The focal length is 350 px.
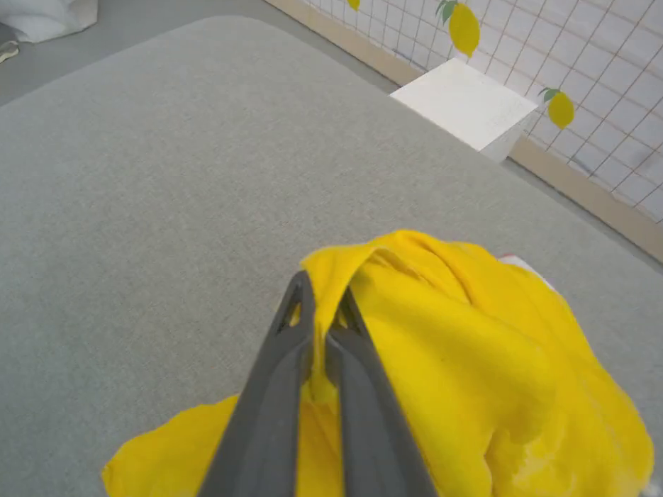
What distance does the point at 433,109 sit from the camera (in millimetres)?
702

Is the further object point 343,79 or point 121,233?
point 343,79

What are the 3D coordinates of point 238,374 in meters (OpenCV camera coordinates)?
(-0.059, 0.080, 0.216)

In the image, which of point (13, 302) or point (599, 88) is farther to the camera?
point (599, 88)

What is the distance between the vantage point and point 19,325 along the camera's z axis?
0.750 ft

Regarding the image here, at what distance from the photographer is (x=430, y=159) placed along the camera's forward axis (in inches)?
12.95

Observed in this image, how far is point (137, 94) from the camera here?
36.0 centimetres

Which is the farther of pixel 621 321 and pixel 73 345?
pixel 621 321

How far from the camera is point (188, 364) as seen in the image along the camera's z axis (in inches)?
8.58

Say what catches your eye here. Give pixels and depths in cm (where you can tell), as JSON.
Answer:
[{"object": "garment", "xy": [475, 362]}, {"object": "pale bag", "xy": [35, 12], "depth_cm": 96.0}]

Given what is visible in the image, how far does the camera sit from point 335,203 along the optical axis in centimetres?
28.9

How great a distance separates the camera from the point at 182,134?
324 millimetres

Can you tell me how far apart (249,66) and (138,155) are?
0.569ft

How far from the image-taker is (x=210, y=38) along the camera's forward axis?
435 mm

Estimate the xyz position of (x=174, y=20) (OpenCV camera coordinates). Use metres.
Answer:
(-0.525, -0.767, 1.111)

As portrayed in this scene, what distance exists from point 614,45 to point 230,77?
24.55 inches

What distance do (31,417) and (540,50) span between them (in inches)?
34.68

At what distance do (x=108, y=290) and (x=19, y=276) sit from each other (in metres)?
0.079
